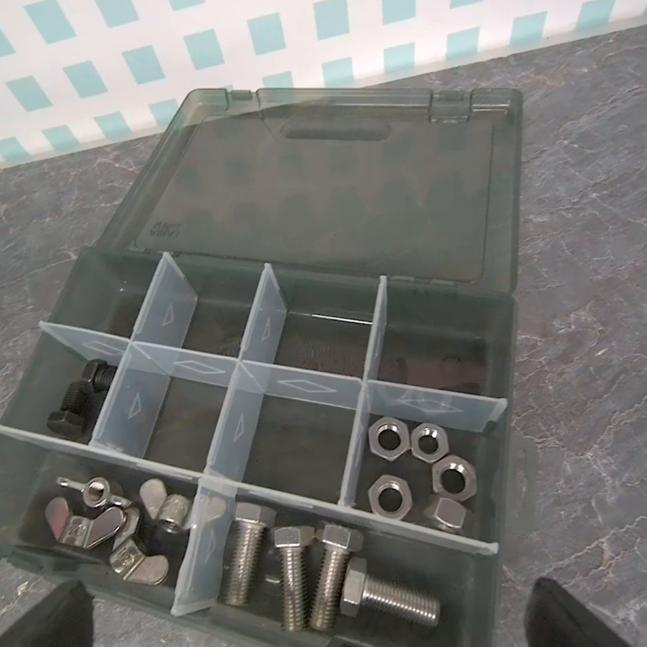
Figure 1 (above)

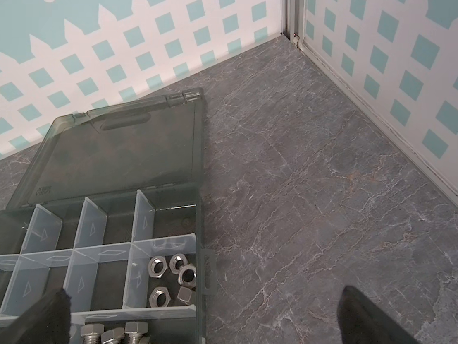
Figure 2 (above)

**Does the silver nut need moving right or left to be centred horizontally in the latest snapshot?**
right

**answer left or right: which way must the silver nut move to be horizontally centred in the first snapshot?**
left

